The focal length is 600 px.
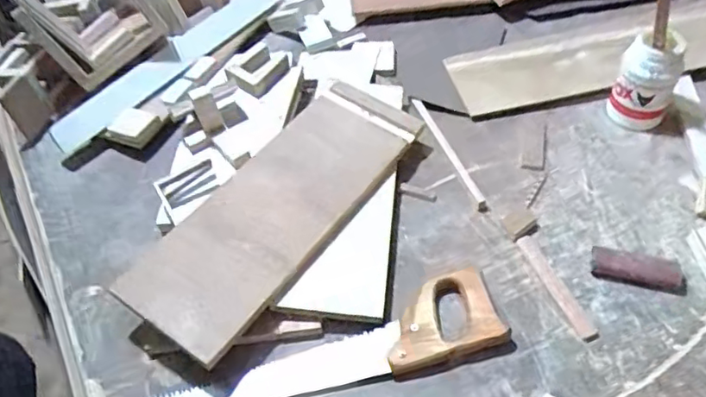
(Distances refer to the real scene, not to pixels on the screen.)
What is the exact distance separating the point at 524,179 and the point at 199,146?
0.469 m

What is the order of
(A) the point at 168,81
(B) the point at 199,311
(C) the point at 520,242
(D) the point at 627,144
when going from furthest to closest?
(A) the point at 168,81 → (D) the point at 627,144 → (C) the point at 520,242 → (B) the point at 199,311

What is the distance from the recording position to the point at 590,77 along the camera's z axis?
3.058ft

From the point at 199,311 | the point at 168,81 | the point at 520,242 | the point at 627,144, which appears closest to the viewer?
the point at 199,311

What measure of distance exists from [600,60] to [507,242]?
376mm

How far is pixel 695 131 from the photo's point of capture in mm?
866

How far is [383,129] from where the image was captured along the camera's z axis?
0.864 metres

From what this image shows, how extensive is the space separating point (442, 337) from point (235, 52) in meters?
0.595

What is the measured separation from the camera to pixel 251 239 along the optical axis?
0.733 m

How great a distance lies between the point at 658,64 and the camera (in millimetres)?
810

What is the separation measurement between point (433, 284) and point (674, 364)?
27.7 cm

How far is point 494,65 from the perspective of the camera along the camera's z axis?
0.982 meters

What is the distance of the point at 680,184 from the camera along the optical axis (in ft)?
2.650

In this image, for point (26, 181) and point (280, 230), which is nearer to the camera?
point (280, 230)

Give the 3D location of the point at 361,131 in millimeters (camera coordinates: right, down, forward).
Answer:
(12, -95, 857)

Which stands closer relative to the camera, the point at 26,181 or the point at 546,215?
the point at 546,215

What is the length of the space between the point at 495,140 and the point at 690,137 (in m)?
0.274

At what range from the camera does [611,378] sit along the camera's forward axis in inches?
26.00

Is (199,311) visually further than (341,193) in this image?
No

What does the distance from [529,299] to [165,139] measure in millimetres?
575

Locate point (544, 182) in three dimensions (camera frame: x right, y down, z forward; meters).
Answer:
(0.265, -0.022, 0.837)

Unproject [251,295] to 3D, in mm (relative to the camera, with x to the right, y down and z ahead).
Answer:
(-116, 111, 694)

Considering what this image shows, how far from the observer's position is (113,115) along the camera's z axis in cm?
92.7
